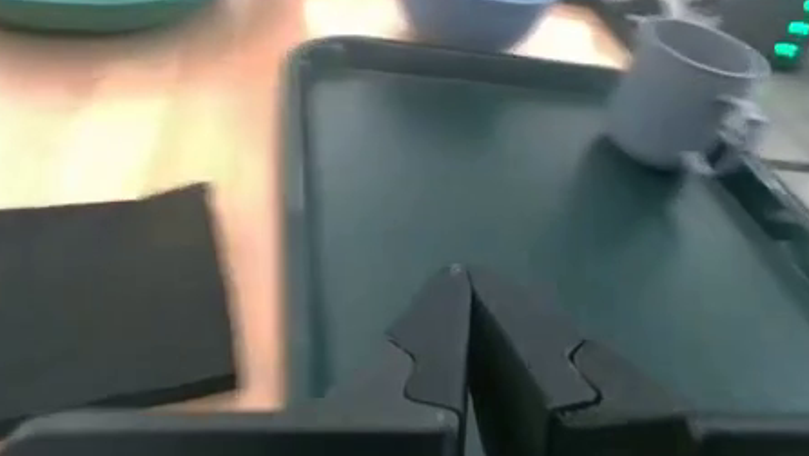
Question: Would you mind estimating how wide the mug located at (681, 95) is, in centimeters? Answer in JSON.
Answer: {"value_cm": 10.1}

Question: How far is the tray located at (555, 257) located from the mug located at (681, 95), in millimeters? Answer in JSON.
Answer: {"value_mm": 159}

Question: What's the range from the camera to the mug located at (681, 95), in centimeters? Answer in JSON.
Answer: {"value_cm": 40.5}

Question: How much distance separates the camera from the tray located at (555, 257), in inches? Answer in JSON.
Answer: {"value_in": 13.6}

